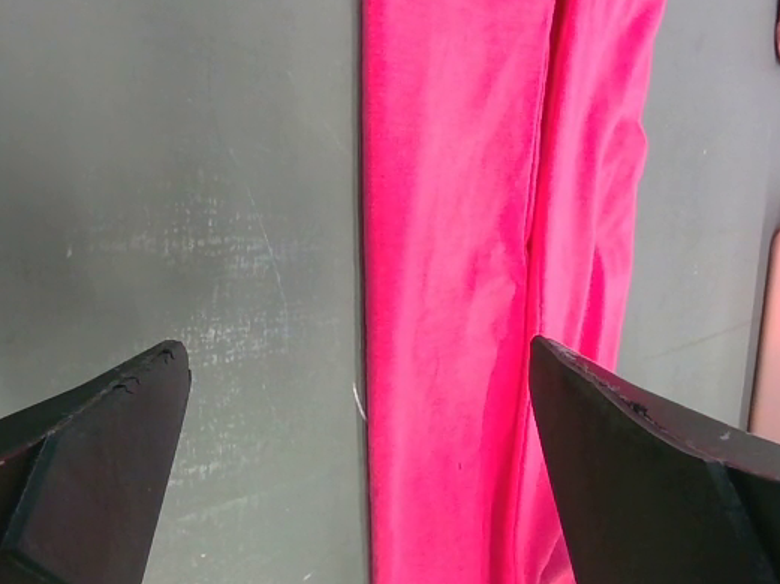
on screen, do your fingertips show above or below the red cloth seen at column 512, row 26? In the shot, the fingertips are below the red cloth seen at column 512, row 26.
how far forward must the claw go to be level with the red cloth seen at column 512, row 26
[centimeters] Approx. 16.6 cm.
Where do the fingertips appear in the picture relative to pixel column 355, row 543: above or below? The fingertips appear above pixel column 355, row 543 in the picture.
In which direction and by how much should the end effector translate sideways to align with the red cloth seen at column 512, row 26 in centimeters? Close to 6.7 cm to the right.
